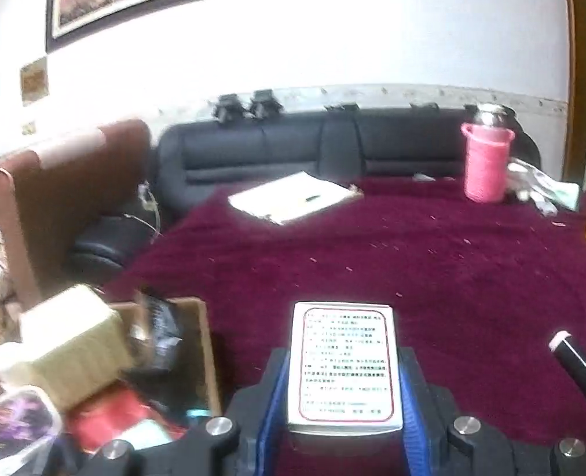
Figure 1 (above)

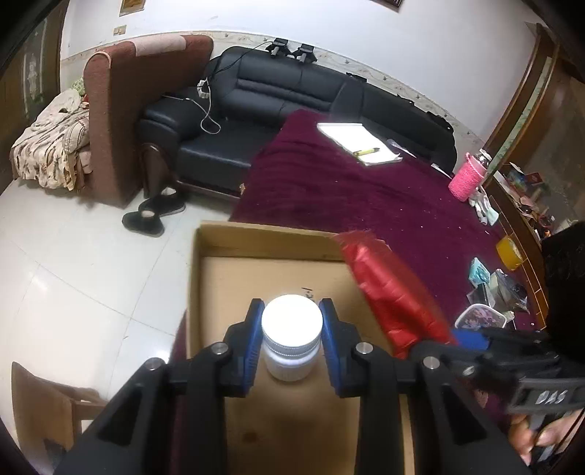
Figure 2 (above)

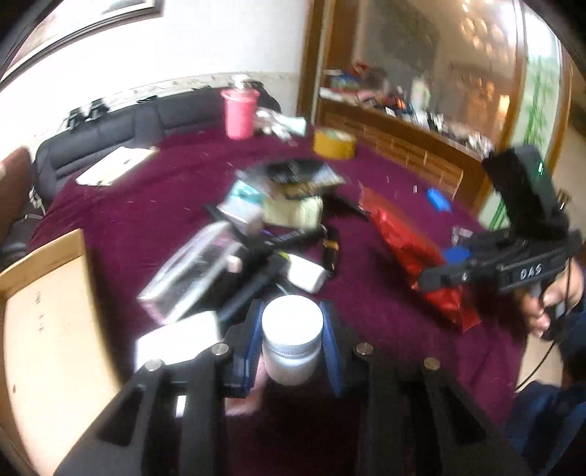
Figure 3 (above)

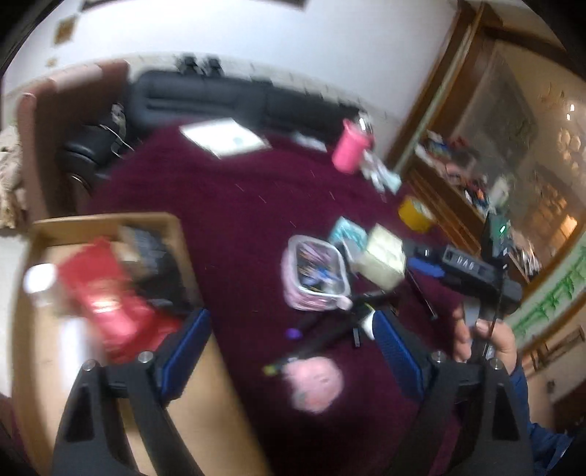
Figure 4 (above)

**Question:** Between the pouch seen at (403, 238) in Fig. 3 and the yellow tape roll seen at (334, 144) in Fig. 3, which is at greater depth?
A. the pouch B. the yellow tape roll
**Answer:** B

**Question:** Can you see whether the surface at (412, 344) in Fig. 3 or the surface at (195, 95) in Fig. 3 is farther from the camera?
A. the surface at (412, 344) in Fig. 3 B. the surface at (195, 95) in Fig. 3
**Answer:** B

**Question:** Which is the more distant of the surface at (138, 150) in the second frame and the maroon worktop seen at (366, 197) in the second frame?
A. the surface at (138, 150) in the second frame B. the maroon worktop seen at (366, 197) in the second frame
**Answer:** A

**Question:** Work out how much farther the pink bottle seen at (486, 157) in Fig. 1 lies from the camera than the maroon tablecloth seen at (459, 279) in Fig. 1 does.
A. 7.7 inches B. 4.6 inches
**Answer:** A

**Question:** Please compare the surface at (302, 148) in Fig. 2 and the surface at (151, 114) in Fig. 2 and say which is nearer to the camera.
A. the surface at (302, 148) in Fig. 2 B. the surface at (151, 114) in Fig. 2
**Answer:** A

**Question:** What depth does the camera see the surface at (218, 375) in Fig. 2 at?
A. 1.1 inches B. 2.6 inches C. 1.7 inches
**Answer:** B

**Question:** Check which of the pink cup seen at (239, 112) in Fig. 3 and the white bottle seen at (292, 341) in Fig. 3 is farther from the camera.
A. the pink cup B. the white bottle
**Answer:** A

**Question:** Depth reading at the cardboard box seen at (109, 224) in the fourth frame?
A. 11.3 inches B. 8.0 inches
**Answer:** B

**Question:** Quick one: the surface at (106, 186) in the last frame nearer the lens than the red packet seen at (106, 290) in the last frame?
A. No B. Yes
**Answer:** A

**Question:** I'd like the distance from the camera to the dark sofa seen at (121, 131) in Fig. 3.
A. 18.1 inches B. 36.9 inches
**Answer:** B

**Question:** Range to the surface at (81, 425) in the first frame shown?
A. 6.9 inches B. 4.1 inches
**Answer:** A

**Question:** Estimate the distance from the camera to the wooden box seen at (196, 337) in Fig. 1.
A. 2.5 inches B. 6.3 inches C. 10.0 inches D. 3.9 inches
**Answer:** C

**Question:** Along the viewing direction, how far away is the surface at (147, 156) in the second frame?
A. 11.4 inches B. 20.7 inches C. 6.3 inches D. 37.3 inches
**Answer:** D

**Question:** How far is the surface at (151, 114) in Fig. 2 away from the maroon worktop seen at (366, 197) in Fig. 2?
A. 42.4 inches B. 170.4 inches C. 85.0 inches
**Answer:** A

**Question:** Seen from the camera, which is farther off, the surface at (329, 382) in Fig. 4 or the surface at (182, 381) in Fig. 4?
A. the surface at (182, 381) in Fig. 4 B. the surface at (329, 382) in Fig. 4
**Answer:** B

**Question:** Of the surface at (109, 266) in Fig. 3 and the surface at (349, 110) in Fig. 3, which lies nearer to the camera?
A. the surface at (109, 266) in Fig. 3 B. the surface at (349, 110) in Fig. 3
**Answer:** A

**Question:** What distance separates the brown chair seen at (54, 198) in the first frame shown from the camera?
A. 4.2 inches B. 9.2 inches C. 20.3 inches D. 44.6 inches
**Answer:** D

